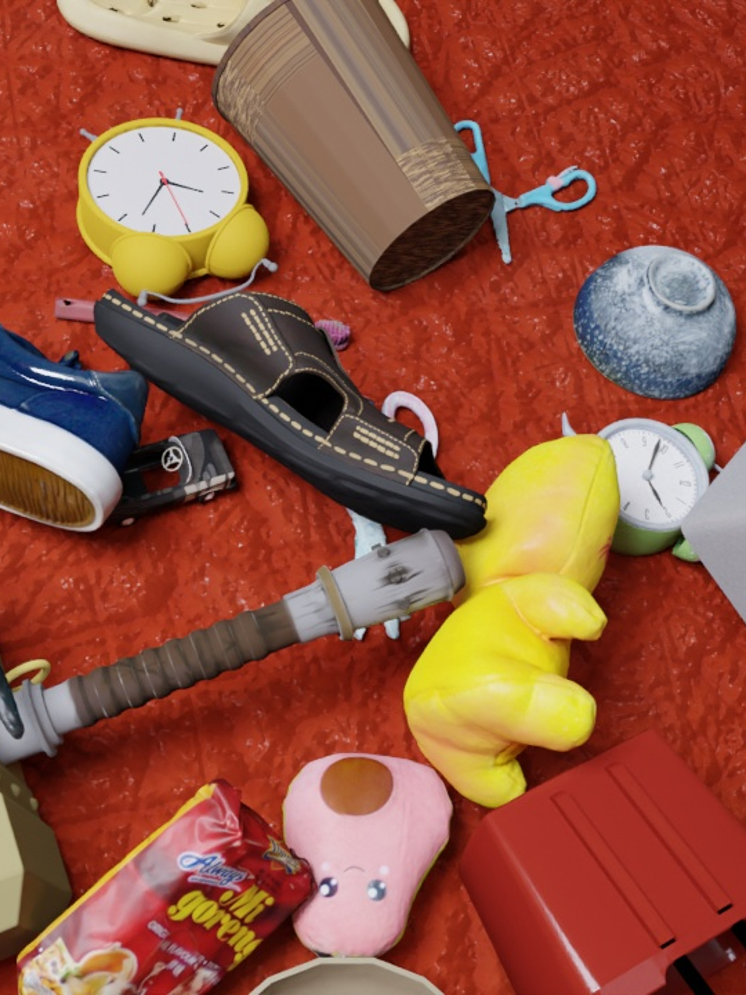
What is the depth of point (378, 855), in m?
0.64
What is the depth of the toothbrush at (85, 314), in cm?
81.8
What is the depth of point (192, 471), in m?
0.73
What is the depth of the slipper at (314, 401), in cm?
71.0
